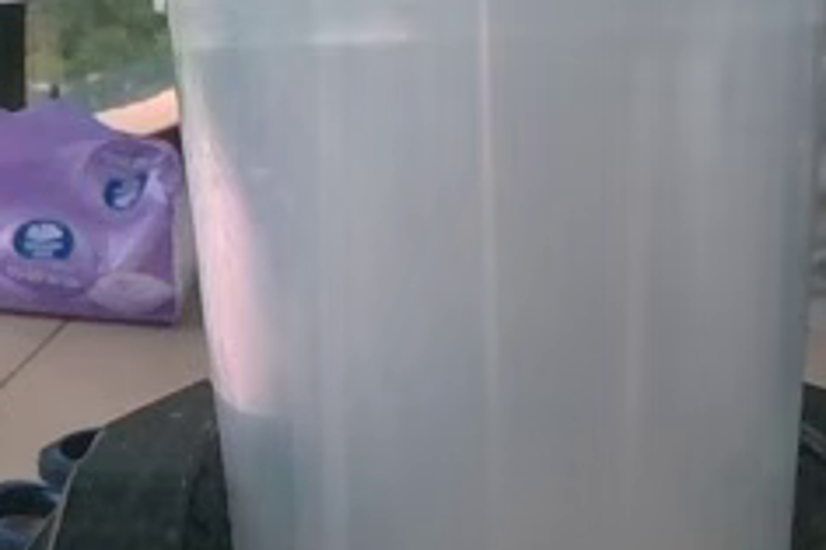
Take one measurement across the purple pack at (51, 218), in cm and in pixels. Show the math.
Real size: about 8.8 cm
Opposite edges: (45, 312), (60, 103)
Size in pixels = sqrt((60 - 45)^2 + (312 - 103)^2) = 210 px
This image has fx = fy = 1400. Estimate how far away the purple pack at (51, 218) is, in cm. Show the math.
Depth = focal length * real size / size in pixels = 1400 * 8.8 / 210 = 58.7 cm
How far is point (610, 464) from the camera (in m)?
0.07
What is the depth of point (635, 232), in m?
0.07
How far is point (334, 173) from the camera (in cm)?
7.1
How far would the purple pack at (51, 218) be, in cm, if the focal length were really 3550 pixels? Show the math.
Depth = focal length * real size / size in pixels = 3550 * 8.8 / 210 = 148.8 cm
